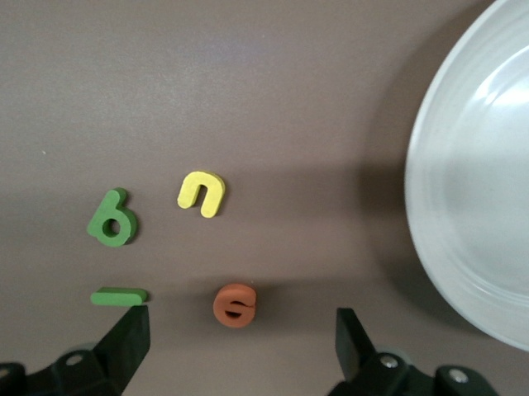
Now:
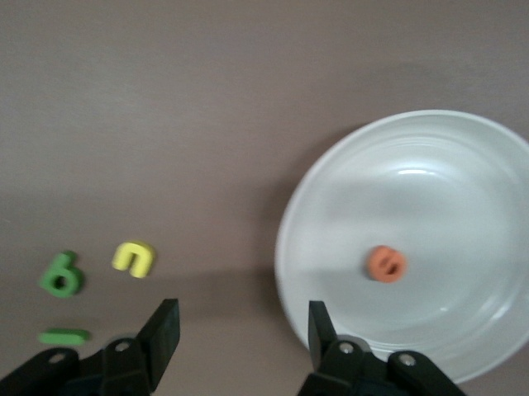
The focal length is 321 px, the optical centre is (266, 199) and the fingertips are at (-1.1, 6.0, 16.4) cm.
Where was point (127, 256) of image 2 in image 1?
[194, 190]
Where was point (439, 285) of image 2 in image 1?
out of view
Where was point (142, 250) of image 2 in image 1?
[212, 180]
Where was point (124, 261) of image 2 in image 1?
[189, 197]
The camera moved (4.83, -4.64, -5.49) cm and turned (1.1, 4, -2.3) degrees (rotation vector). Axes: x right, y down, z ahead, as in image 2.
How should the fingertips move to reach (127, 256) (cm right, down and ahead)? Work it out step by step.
In image 1: (194, 190)
Lens distortion: small
With the camera's turn undone = (194, 190) rotated by (-1.1, -4, 2.3) degrees = (170, 193)
Disparity in y = 193 - 256 = -63 px
Pixels from centre = 193 - 199 = -6 px
Depth = (focal length · move down - pixels from centre · move ahead) / disparity = (321 · (-4.64) - (-6) · (-5.49)) / (-63) = (-1489.44 - 32.94) / (-63) = -1522.38 / (-63) = 24.2 cm
Right of the camera = (x - centre x) · depth / focal length = (127 - 266) · 24.2 / 321 = -10.5 cm
Down from the camera = (y - centre y) · depth / focal length = (256 - 199) · 24.2 / 321 = 4.3 cm
Offset = (right, down, depth) - fingertips = (-10.5, 4.3, 24.2) - (-1.1, 6.0, 16.4) = (-9.4, -1.7, 7.8) cm
Between the fingers? no
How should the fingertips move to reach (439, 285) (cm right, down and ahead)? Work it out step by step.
In image 1: out of view, so can't triangulate
Depth ≈ 24.1 cm
Right of the camera = (x - centre x) · depth / focal length = (439 - 266) · 24.1 / 321 = 13.0 cm
Down from the camera = (y - centre y) · depth / focal length = (285 - 199) · 24.1 / 321 = 6.5 cm
Offset = (right, down, depth) - fingertips = (13.0, 6.5, 24.1) - (-1.1, 6.0, 16.4) = (14.1, 0.5, 7.7) cm
Between the fingers? no
